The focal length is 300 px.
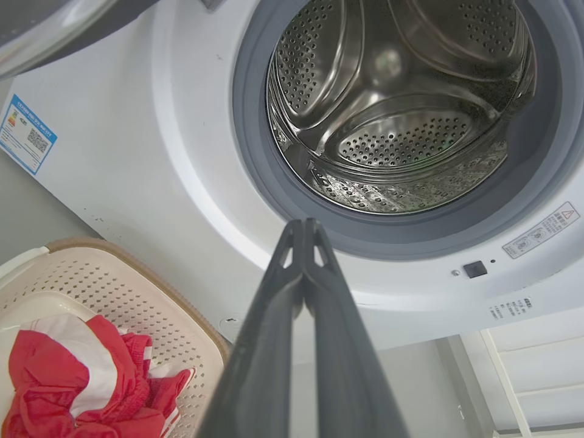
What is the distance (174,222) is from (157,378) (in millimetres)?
229

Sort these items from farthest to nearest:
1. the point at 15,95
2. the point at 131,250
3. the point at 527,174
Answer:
the point at 131,250, the point at 15,95, the point at 527,174

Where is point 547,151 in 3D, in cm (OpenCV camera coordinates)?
(24.4, -6.5, 26.8)

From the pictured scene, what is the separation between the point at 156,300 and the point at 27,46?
1.206ft

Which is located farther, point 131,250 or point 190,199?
point 131,250

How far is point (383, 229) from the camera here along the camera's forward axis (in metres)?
0.411

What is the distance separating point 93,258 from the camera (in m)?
0.392

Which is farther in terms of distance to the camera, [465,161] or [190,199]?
[465,161]

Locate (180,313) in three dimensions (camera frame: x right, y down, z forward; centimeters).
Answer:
(-15.7, 13.3, 43.5)

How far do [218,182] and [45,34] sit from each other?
0.903 feet

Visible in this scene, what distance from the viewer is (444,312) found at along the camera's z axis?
1.305ft

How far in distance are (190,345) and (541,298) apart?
1.544 ft

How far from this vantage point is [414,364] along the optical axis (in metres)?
1.203

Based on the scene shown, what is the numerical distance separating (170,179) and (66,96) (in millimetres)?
147

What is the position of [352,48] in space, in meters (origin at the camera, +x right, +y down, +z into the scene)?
(0.120, -0.342, 0.587)

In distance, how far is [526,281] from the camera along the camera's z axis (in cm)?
34.2

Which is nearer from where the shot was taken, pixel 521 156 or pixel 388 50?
pixel 521 156

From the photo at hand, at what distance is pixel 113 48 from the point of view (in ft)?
0.991

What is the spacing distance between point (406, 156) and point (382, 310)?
1.399 feet

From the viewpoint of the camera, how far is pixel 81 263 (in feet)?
1.301

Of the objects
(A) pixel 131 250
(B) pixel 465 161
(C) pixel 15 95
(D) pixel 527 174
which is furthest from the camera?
(B) pixel 465 161

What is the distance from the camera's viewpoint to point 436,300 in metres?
0.402

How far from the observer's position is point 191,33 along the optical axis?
0.960 ft
